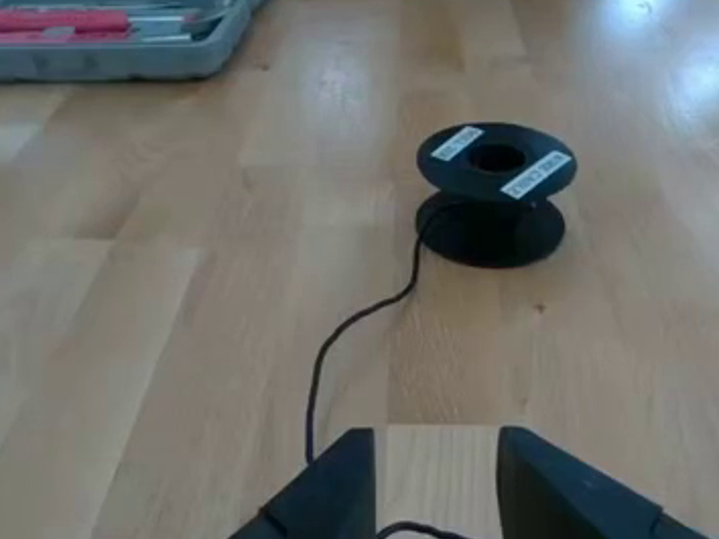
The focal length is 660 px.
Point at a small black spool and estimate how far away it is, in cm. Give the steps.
Pixel: (496, 228)
Edge pixels: (496, 125), (496, 267)
Size in pixels = 267 - 125 = 142 px
True size ~ 6.5 cm
Distance = focal length * true size / size in pixels = 660 * 6.5 / 142 = 30.2 cm
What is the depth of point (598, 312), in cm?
26.4
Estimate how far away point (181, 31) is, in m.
0.454
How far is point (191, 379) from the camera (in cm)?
24.4
